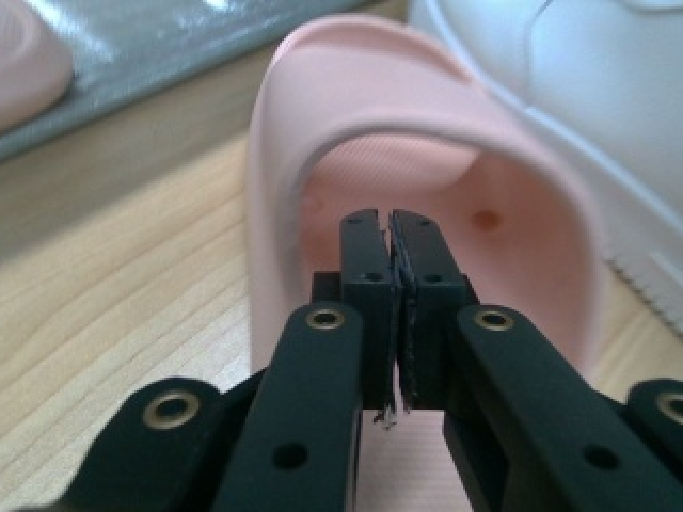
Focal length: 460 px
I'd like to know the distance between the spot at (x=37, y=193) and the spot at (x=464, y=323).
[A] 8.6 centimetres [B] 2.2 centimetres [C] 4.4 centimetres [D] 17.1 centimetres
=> D
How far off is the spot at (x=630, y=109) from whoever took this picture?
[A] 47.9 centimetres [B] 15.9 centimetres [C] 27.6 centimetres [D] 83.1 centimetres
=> B
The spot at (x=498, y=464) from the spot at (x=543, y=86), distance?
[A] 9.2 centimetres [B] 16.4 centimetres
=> B
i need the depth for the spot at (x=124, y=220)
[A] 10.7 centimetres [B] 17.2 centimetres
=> B
